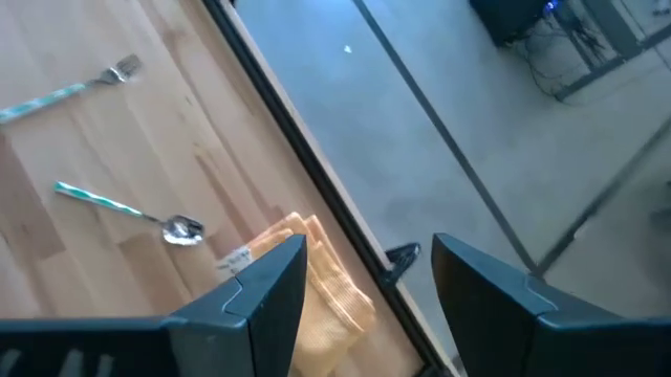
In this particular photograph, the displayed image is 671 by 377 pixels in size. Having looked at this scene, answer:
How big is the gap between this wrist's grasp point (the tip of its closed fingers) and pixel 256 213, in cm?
41.4

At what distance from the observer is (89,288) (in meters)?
0.389

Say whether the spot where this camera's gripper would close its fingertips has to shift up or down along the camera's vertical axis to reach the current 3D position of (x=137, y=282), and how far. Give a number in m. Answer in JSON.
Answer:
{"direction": "down", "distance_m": 0.095}

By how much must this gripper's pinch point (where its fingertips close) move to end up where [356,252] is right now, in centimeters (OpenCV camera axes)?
(1.3, 8.3, 43.1)

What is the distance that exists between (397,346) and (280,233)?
0.254m

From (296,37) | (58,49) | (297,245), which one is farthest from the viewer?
(296,37)

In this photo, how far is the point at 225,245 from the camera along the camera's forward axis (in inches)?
18.40

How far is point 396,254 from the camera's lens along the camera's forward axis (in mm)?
563

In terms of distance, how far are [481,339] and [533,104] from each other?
2.824m

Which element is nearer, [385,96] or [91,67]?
[91,67]

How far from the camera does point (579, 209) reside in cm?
230.2

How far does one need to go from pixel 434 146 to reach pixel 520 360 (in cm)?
194.0

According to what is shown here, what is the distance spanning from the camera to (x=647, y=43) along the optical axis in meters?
2.321

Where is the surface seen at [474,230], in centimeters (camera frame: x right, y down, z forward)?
(71.2, 22.9, 183.9)

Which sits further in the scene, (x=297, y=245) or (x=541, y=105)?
(x=541, y=105)

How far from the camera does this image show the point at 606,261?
2.245 metres

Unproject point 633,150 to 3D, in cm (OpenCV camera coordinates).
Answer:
(245.9, -32.3, 285.5)

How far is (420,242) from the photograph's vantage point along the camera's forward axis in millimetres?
1660

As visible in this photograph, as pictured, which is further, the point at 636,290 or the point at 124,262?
the point at 636,290

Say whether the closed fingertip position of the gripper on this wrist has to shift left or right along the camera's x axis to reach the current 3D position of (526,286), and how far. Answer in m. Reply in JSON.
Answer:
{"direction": "right", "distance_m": 0.028}

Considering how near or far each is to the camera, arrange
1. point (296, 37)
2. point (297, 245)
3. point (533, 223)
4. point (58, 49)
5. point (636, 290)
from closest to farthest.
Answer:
point (297, 245)
point (58, 49)
point (296, 37)
point (533, 223)
point (636, 290)

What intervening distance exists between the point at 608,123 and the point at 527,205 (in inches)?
57.50

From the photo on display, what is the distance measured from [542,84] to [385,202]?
185.1 cm

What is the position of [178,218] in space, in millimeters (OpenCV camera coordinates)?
(-217, 40, 451)

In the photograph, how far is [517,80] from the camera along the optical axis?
248.4 cm

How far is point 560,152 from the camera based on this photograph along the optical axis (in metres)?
2.424

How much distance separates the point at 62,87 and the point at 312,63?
1427mm
